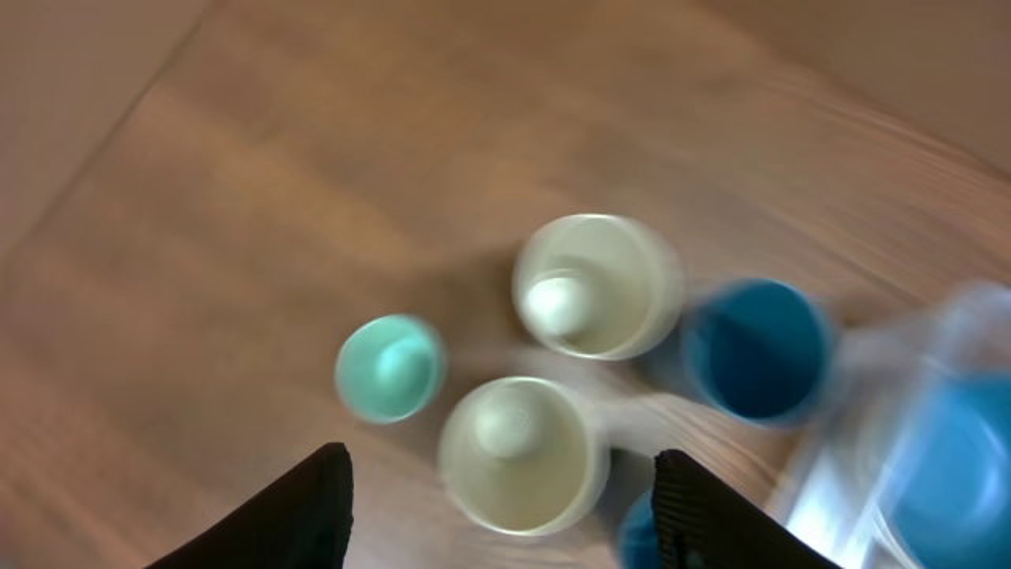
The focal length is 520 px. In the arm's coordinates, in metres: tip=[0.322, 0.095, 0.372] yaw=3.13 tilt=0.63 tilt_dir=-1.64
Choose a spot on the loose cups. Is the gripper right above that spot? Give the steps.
Loose cups: at (593, 285)
Spot straight below the gripper: (489, 394)
Gap right in the picture ≈ 0.091 m
Gap up in the picture ≈ 0.096 m
Picture right, in the arm's axes = (cos(yaw), sin(yaw)) = (cos(3.13), sin(3.13)) = (-1.000, 0.012)
Picture up, in the arm's axes = (-sin(yaw), cos(yaw)) = (-0.012, -1.000)
Move = gap right × picture right + gap up × picture up = 0.091 × (-1.000, 0.012) + 0.096 × (-0.012, -1.000) = (-0.092, -0.095) m
Goal = tip + move = (0.322, 0.095) + (-0.092, -0.095) = (0.230, 0.000) m
Length of the move = √((-0.092)² + (-0.095)²) = 0.132 m
Lined up (within 0.02 m)? 0.132 ≥ 0.02, so no
